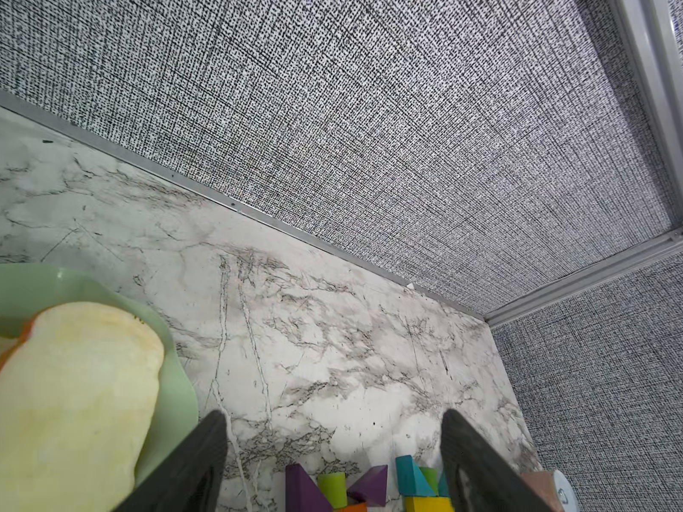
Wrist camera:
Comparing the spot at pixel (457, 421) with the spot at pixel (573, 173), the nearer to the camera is the spot at pixel (457, 421).
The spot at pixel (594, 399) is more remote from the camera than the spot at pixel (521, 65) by 28 centimetres.
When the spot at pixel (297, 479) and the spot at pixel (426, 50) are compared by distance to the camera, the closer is the spot at pixel (297, 479).
